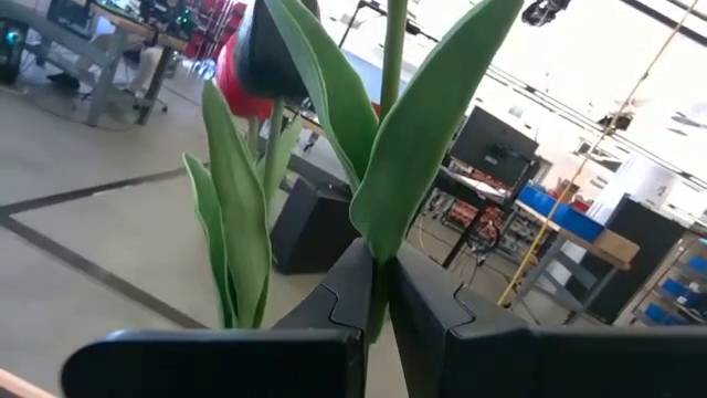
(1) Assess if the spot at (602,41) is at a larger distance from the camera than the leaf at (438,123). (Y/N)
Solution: Y
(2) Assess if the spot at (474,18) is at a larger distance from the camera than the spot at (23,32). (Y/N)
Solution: N
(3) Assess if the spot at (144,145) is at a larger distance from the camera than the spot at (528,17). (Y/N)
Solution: N
